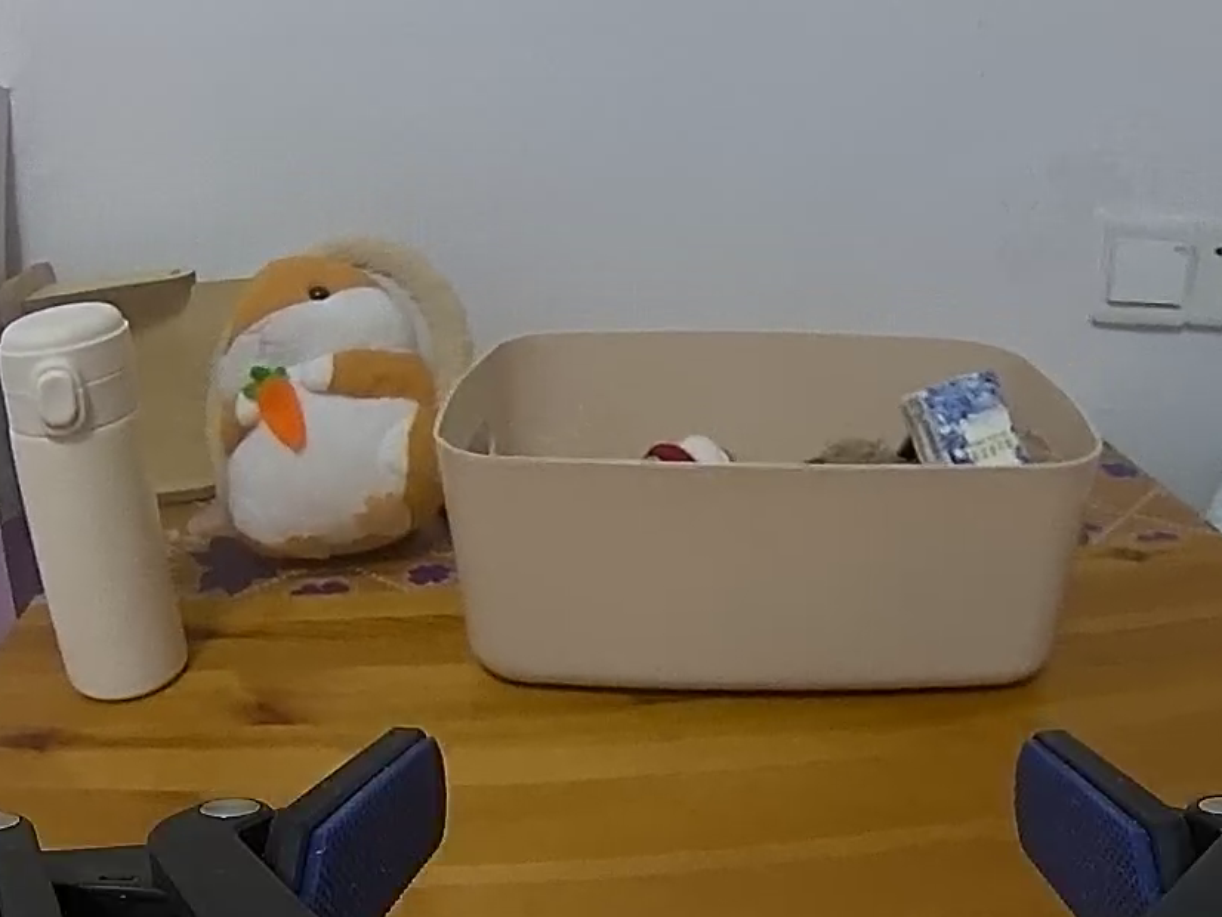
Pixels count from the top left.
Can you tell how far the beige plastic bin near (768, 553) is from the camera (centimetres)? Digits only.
45.7

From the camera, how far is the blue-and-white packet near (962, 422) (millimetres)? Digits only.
478

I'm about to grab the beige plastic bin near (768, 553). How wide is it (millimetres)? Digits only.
278

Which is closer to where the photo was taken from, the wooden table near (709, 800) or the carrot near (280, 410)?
wooden table

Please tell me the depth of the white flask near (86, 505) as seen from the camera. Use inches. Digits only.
16.8

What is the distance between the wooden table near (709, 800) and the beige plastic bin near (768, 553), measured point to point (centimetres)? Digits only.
10.4

